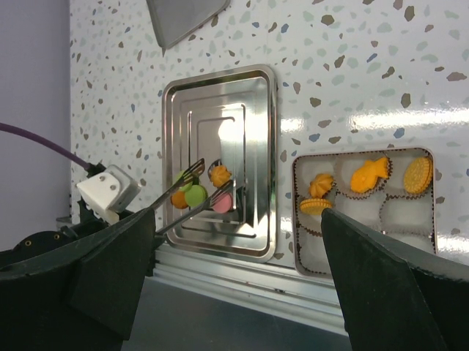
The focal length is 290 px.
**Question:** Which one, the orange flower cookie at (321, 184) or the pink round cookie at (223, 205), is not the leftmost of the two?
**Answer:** the orange flower cookie

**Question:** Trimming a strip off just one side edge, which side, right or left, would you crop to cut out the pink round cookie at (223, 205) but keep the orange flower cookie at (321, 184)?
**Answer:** left

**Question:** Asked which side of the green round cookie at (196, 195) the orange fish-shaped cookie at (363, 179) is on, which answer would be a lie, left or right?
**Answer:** left

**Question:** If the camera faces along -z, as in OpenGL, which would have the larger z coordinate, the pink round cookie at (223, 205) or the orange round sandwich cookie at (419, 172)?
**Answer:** the orange round sandwich cookie

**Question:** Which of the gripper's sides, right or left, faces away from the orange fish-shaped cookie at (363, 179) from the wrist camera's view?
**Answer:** left

